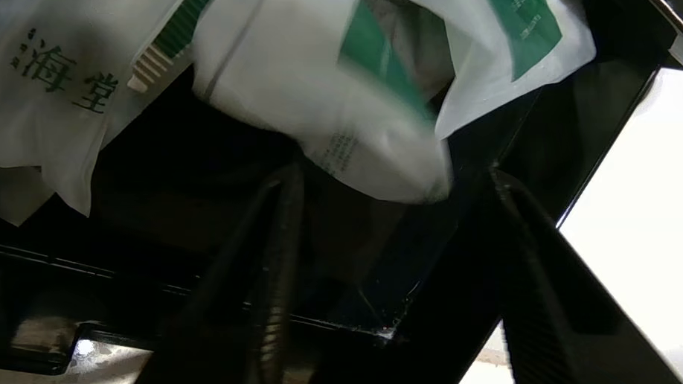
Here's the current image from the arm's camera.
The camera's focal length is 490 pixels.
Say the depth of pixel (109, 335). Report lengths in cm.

Somewhere near 12.8 centimetres.

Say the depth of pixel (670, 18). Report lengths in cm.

Somewhere near 12.7 centimetres.

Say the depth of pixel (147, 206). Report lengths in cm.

Somewhere near 14.8 centimetres.

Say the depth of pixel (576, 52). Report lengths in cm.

Somewhere near 15.2 centimetres.

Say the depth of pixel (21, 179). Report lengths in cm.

Somewhere near 13.0 centimetres.

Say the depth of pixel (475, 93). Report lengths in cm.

Somewhere near 14.4 centimetres.

